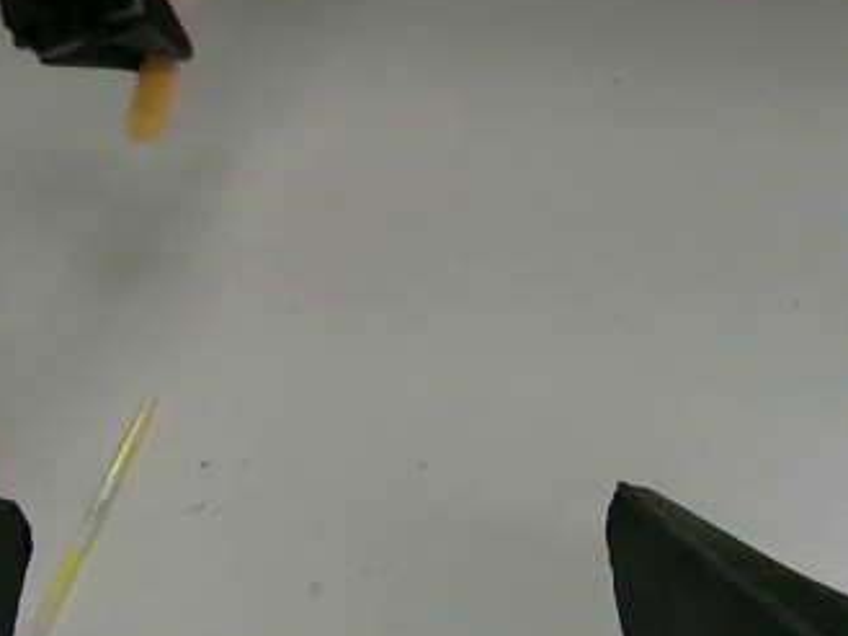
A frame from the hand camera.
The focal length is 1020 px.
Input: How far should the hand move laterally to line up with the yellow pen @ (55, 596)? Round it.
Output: 16 centimeters left
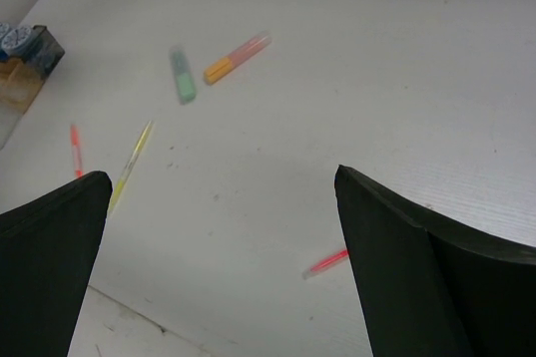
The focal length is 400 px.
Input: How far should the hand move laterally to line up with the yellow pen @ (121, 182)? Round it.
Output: 15 centimeters left
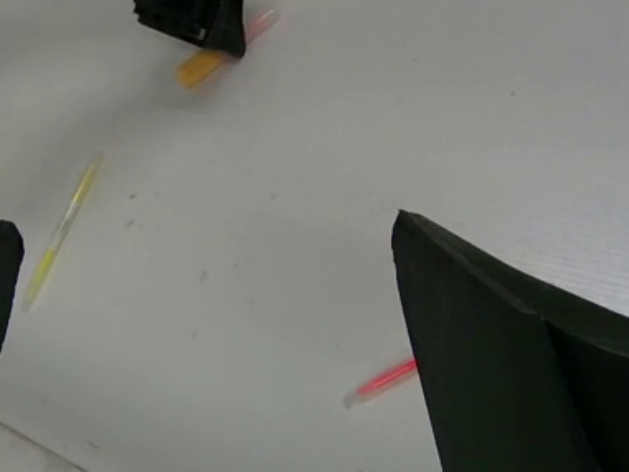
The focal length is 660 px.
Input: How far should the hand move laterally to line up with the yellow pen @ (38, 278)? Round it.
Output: 15 centimeters left
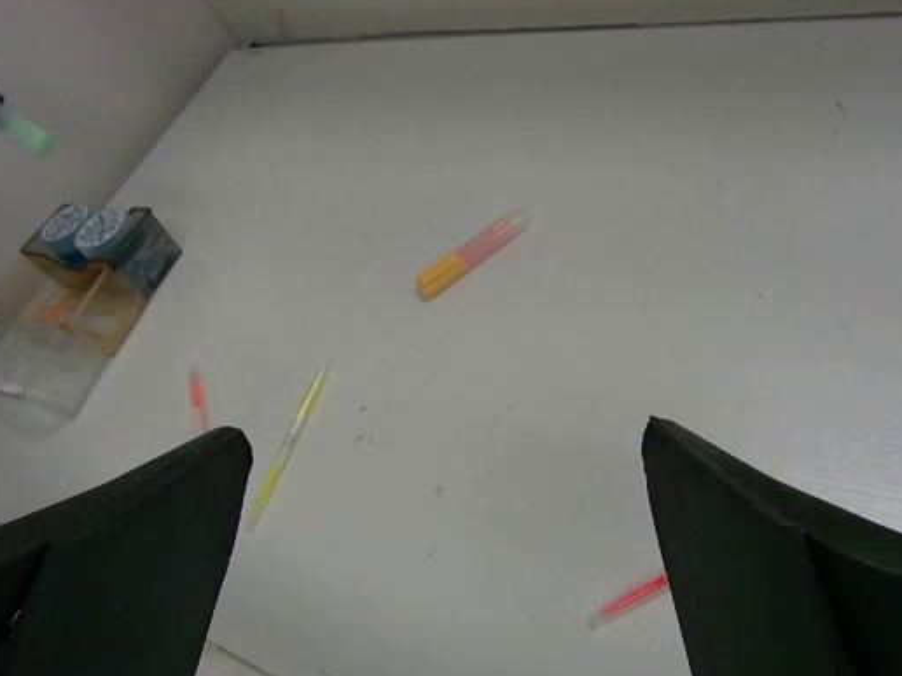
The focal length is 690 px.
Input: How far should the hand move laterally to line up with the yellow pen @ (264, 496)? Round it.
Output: 16 centimeters left
